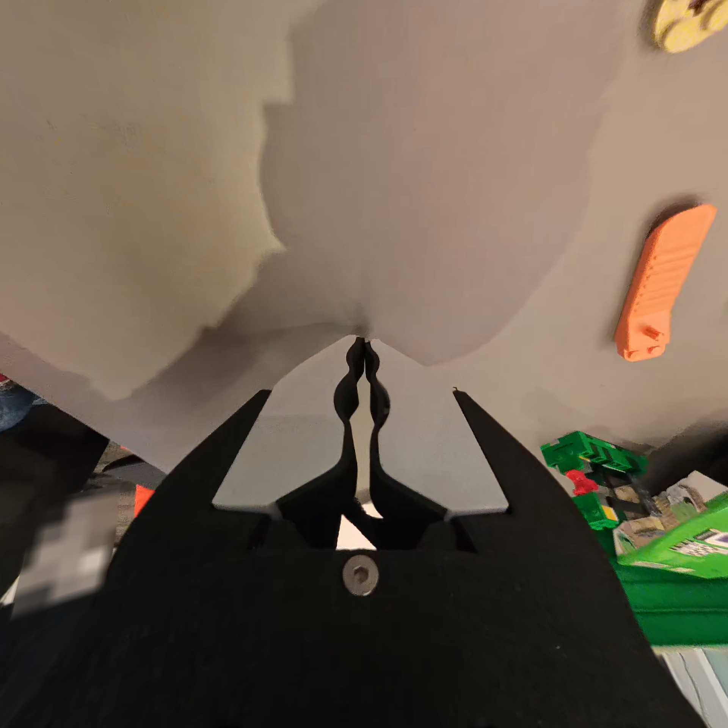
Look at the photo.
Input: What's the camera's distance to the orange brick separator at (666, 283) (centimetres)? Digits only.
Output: 11.9
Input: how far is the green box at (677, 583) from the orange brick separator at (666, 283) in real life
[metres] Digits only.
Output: 0.407
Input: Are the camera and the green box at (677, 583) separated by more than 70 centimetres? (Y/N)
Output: N
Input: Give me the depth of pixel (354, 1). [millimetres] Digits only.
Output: 68
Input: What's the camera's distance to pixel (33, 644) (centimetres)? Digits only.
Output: 32.8
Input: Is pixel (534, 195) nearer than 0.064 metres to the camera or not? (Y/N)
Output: N
